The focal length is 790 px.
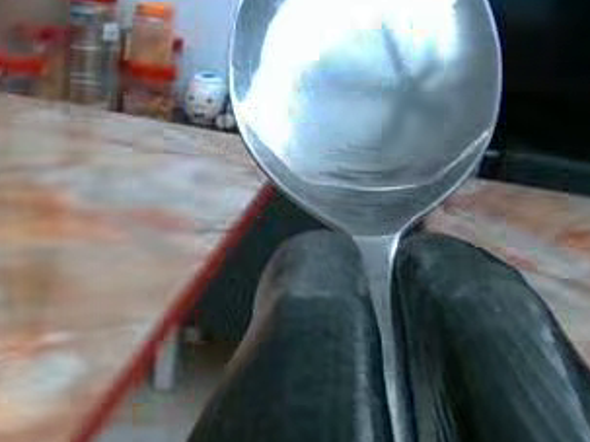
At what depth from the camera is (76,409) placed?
341mm

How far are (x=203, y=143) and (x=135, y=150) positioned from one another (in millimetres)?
102

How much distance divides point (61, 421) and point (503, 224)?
0.53 metres

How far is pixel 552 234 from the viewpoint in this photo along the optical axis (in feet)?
2.48

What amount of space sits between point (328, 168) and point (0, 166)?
2.040 ft

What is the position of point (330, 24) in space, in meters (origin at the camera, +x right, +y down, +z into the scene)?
(0.005, -0.030, 0.122)

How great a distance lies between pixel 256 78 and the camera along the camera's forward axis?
122 millimetres

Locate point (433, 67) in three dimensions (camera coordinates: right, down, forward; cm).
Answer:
(2.0, -2.3, 12.1)

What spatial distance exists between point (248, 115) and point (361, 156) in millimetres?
18

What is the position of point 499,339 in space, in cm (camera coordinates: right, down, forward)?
(1.8, 1.1, 7.0)

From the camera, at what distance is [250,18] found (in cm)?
12.3

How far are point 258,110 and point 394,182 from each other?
0.076 feet

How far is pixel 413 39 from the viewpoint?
12.2 cm

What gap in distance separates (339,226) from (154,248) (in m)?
0.45

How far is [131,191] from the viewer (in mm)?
675

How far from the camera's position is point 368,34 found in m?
0.12

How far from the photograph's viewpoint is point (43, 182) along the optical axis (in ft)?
2.16

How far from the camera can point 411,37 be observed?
122 mm
